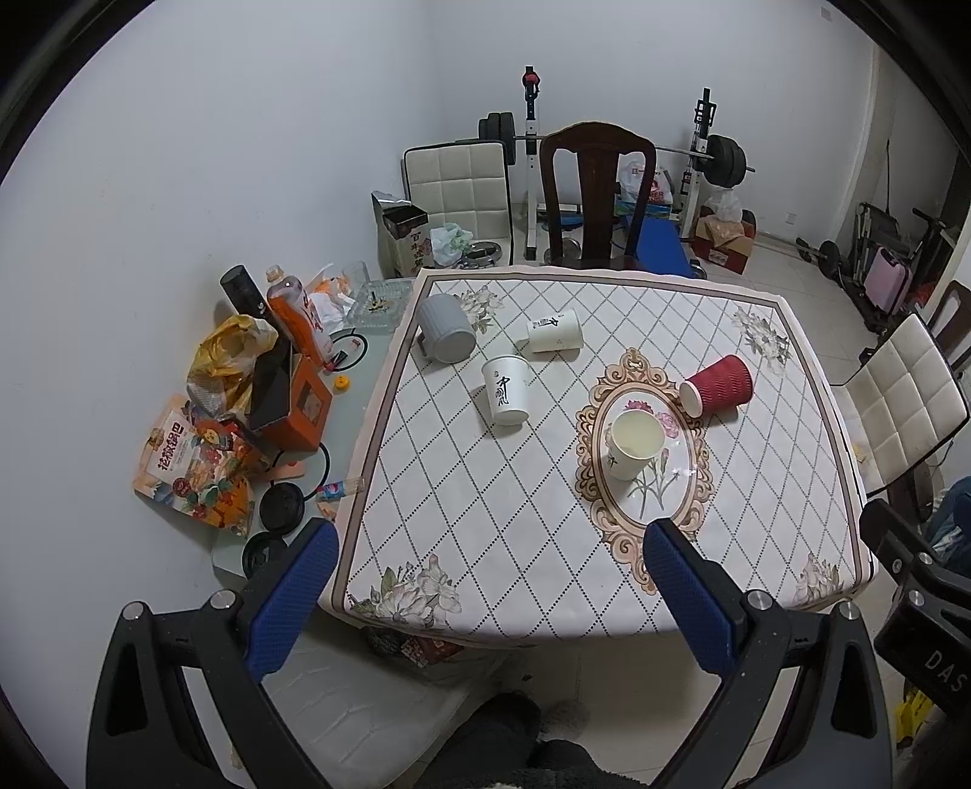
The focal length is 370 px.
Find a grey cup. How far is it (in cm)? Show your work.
Position in the image: (446, 340)
Opposite edges: (427, 297), (457, 362)
Size in pixels = √((457 − 427)² + (362 − 297)²) = 72 px
Real size ≈ 13.3 cm
Distance = focal length × real size / size in pixels = 370 × 13.3 / 72 = 68.3 cm
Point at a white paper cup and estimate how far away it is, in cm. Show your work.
Position in the image: (504, 374)
Opposite edges: (502, 356), (516, 423)
Size in pixels = √((516 − 502)² + (423 − 356)²) = 68 px
Real size ≈ 10.7 cm
Distance = focal length × real size / size in pixels = 370 × 10.7 / 68 = 58.2 cm
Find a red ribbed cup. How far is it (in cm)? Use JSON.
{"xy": [720, 387], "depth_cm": 51.2}
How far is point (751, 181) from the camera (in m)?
1.781
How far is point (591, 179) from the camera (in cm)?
112.9
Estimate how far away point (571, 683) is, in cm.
89.2
